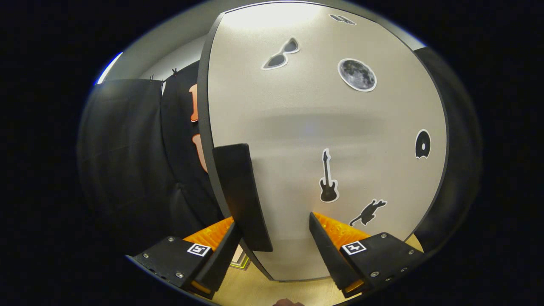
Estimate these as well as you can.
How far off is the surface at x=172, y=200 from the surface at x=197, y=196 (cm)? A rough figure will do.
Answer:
~19 centimeters
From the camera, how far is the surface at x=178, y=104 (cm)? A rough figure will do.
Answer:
It's roughly 67 centimeters from the lens.
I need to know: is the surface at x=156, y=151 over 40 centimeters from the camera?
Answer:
Yes.
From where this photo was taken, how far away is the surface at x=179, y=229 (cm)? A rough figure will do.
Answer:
I'd say 65 centimeters.
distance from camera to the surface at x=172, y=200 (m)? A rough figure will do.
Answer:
That's 0.68 meters.
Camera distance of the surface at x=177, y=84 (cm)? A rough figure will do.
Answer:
65 centimeters, roughly.
